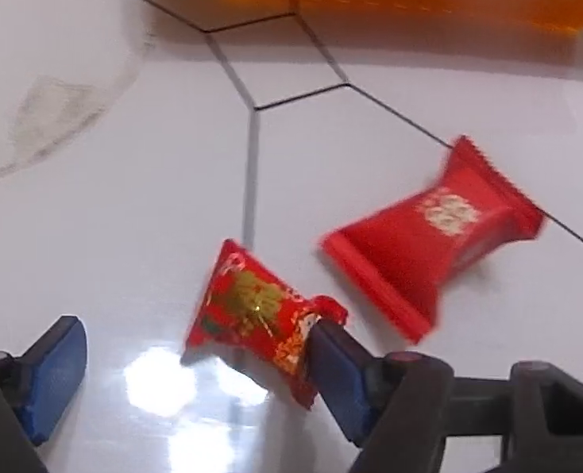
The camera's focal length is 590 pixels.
Can you see whether the spot at (52, 53) or the spot at (72, 436) is farther from the camera? -> spot at (52, 53)
Could you estimate how far the bigger red packet seen at (434, 240) is from the camera, in meters? Digits only. -> 0.18
How far does the spot at (188, 186) lie from the point of view of this shot, in meters? Digits only. -> 0.20
Work out how far the spot at (424, 13) is from the camera's viewpoint. Report lengths in meters. Digits only. -> 0.28
Which is nearer in depth, the spot at (542, 259) or the spot at (564, 46)? -> spot at (542, 259)
Depth of the spot at (311, 155) from the viewer, in meters? Digits only. -> 0.22
how far apart the spot at (72, 436) and the bigger red packet seen at (434, 240)
Report lengths in meters. Digits only. -> 0.12
